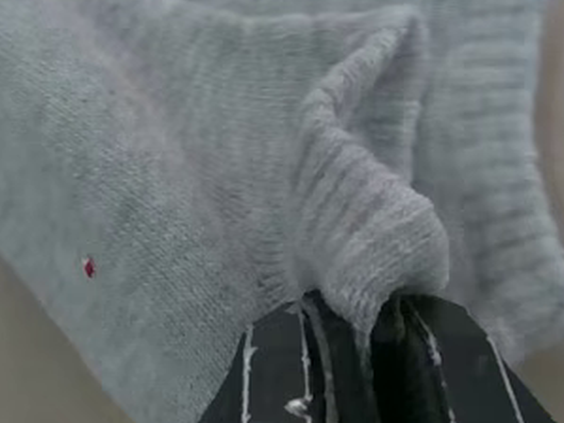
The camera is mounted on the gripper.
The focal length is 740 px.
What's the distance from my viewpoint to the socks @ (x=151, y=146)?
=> 119 millimetres
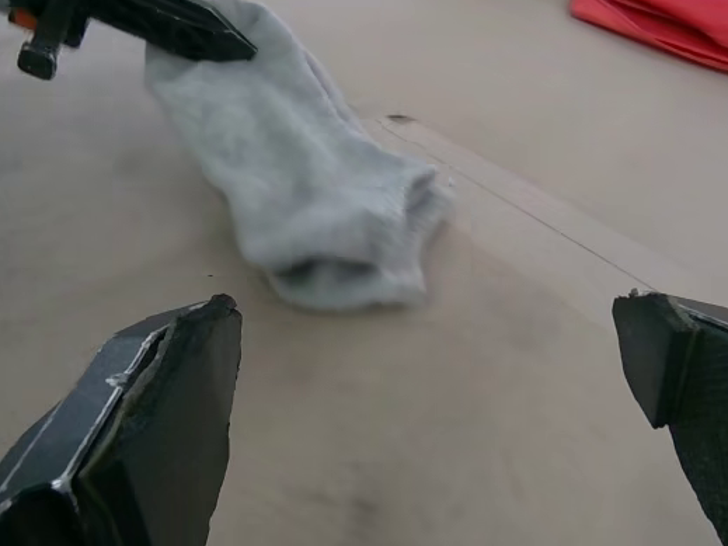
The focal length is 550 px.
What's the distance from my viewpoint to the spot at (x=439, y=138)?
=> 295 millimetres
